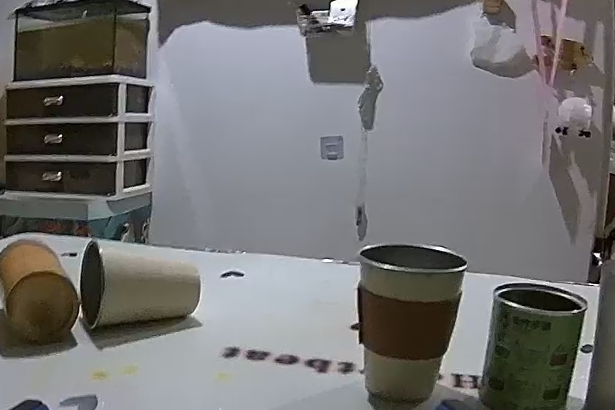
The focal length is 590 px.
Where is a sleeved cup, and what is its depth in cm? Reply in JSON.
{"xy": [406, 328], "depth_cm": 39.0}
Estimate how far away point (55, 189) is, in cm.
134.3
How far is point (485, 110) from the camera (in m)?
1.230
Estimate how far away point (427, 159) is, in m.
1.298
